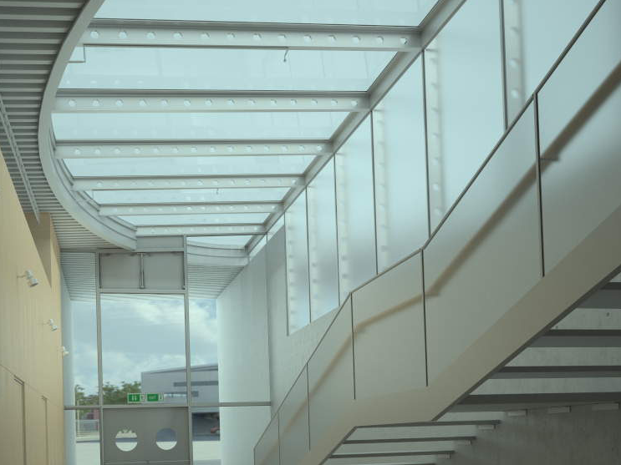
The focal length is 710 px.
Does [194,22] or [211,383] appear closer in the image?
[194,22]

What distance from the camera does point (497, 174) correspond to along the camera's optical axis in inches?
174

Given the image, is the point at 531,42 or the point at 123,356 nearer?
the point at 531,42

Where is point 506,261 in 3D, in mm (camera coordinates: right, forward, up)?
(1114, 4235, -178)

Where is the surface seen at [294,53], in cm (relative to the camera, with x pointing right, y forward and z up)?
(-22, 967, 213)

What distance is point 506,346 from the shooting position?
4.10 metres

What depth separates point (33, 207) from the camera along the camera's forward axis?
12137mm

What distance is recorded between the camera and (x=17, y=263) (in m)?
7.73

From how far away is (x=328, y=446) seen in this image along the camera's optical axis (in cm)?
703

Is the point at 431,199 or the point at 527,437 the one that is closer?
the point at 527,437

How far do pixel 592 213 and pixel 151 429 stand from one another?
13555 mm

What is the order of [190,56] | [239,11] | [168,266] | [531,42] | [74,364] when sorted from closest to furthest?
[531,42], [239,11], [190,56], [74,364], [168,266]

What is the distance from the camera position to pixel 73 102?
33.4 ft

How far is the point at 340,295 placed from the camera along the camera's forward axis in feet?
39.1

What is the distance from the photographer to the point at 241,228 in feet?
58.0

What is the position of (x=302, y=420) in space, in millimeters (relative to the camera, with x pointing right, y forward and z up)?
(-83, 8093, -2152)

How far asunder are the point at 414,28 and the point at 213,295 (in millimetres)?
8810

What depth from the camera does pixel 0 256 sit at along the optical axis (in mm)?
6480

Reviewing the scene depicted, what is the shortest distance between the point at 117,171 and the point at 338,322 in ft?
23.8

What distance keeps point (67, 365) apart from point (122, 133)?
20.6 ft

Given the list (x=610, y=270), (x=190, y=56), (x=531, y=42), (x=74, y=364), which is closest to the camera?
(x=610, y=270)

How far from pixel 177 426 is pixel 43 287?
5939mm

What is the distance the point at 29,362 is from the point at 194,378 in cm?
777
